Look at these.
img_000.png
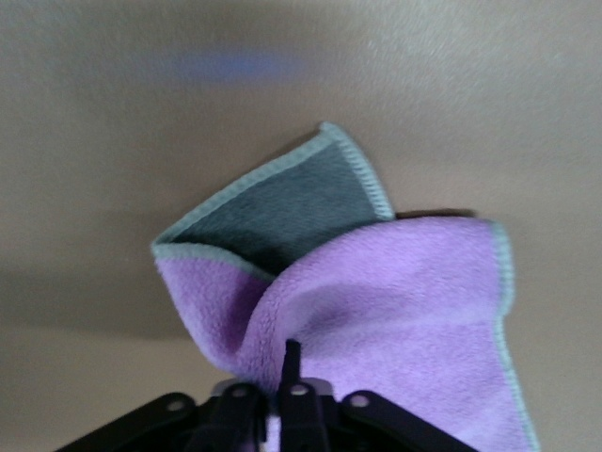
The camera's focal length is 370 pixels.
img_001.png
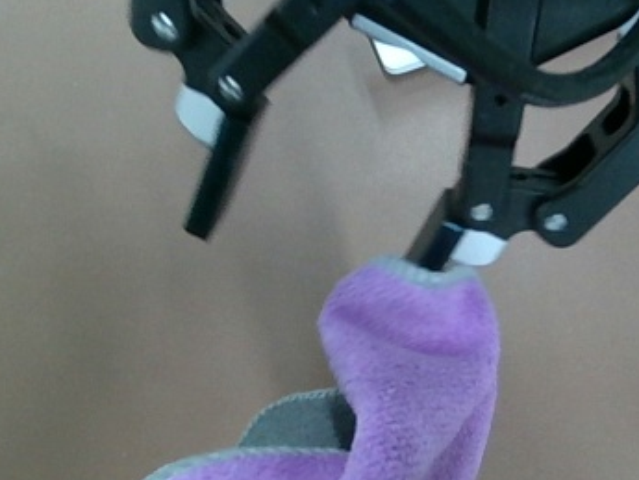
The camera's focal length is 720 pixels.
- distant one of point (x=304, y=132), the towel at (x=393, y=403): Point (x=304, y=132).
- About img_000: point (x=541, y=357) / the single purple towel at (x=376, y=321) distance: 9.1 cm.
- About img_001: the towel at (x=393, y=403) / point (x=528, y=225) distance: 6.5 cm.
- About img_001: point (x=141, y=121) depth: 60.9 cm.
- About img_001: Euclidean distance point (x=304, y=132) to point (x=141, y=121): 13.2 cm.
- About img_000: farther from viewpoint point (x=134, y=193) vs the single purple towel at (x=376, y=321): The single purple towel at (x=376, y=321).
